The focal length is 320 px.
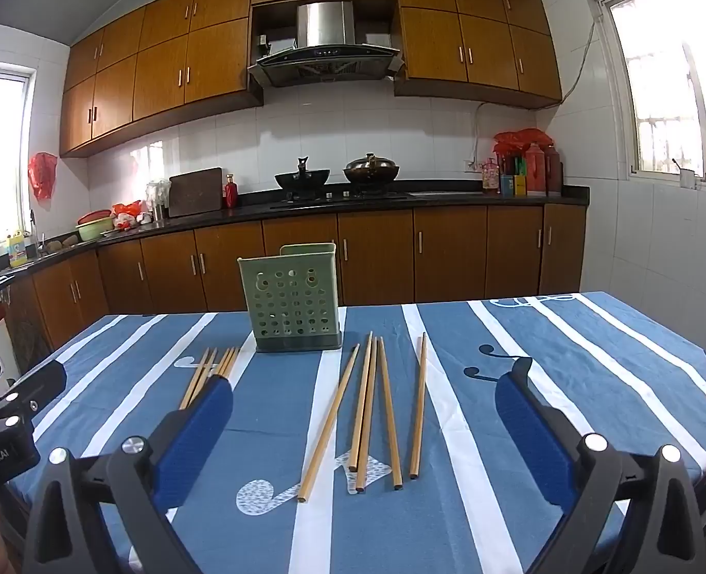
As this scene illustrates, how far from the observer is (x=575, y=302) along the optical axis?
0.54m

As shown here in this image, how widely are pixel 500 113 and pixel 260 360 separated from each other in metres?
2.33

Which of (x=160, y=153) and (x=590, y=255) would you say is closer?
(x=590, y=255)

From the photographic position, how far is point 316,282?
419 mm

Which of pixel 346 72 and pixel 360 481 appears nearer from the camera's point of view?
pixel 360 481

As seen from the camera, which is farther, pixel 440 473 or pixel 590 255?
pixel 590 255

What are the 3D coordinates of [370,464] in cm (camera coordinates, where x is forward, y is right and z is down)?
(24.5, 1.4, 15.4)

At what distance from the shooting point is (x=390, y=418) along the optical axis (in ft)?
0.97

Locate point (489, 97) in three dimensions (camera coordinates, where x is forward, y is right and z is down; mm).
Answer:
(1733, 914, -1297)

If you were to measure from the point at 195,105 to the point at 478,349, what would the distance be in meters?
1.97

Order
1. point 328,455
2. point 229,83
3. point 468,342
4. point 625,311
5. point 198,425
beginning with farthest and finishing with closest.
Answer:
point 229,83, point 625,311, point 468,342, point 328,455, point 198,425

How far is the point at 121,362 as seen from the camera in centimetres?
41.1

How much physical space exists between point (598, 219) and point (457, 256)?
38.11 inches

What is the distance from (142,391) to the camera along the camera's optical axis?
0.34 meters

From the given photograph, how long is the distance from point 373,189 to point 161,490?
5.944 ft

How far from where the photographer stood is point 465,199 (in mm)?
1529

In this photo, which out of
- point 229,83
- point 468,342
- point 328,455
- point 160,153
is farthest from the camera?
point 160,153

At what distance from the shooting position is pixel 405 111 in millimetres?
1875

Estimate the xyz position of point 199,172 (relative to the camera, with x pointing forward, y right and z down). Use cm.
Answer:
(187.6, -105.0, -77.3)

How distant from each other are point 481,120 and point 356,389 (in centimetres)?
221.6

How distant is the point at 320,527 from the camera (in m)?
0.18

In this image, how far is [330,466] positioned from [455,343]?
0.885ft

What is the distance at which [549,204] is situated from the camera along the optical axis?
5.033ft
